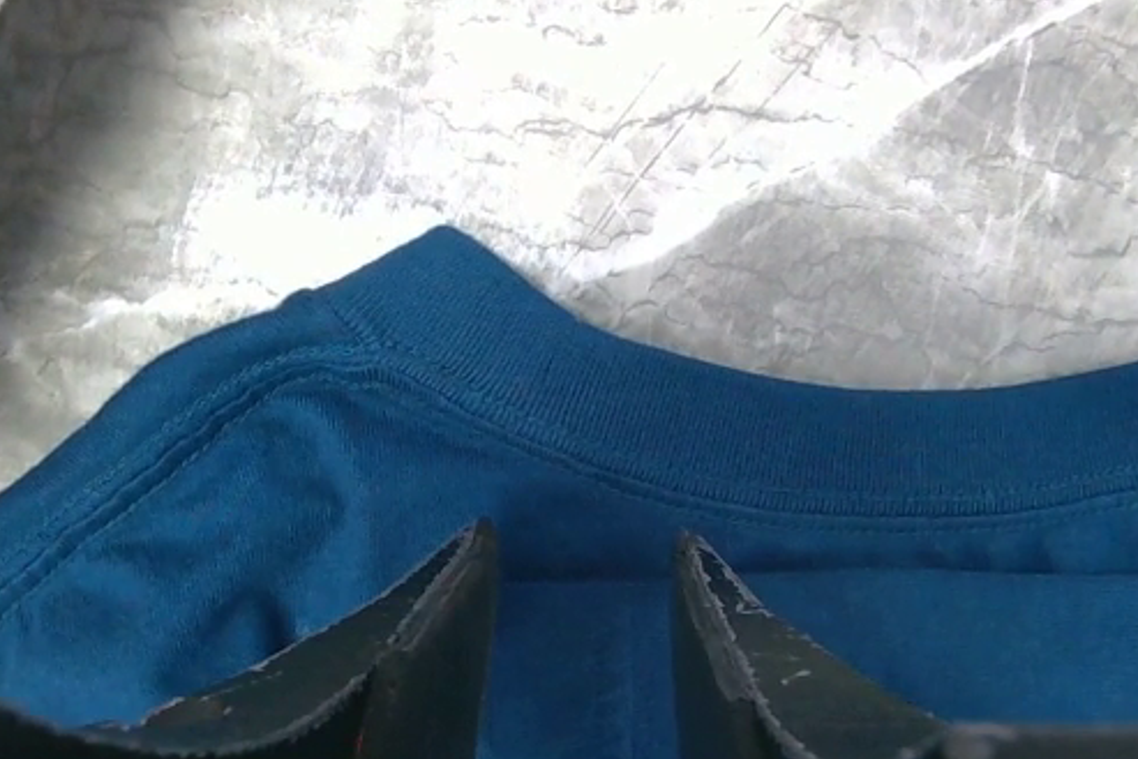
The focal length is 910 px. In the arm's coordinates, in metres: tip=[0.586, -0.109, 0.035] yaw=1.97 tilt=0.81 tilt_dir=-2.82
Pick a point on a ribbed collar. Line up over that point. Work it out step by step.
Ribbed collar: pixel (654, 416)
Going straight down, the gripper lands at: (579, 542)
Error right in the picture ≈ 0.012 m
Error up in the picture ≈ 0.022 m
Picture right, in the arm's axes = (cos(yaw), sin(yaw)) = (cos(1.97), sin(1.97)) = (-0.389, 0.921)
Picture up, in the arm's axes = (-sin(yaw), cos(yaw)) = (-0.921, -0.389)
Move = error right · picture right + error up · picture up = 0.012 · (-0.389, 0.921) + 0.022 · (-0.921, -0.389) = (-0.025, 0.002) m
Target = tip + move = (0.586, -0.109) + (-0.025, 0.002) = (0.561, -0.107) m
Distance to move = √((-0.025)² + 0.002²) = 0.025 m
Lined up before moving (within 0.02 m)? 0.025 ≥ 0.02, so no
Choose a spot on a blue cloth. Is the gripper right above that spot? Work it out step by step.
Blue cloth: pixel (1116, 543)
Going straight down, the gripper lands at: (579, 542)
Error right in the picture ≈ 0.098 m
Error up in the picture ≈ 0.000 m
Picture right, in the arm's axes = (cos(yaw), sin(yaw)) = (cos(1.97), sin(1.97)) = (-0.389, 0.921)
Picture up, in the arm's axes = (-sin(yaw), cos(yaw)) = (-0.921, -0.389)
Move = error right · picture right + error up · picture up = 0.098 · (-0.389, 0.921) + 0.000 · (-0.921, -0.389) = (-0.038, 0.090) m
Target = tip + move = (0.586, -0.109) + (-0.038, 0.090) = (0.548, -0.019) m
Distance to move = √((-0.038)² + 0.090²) = 0.098 m
Lined up (within 0.02 m)? 0.098 ≥ 0.02, so no
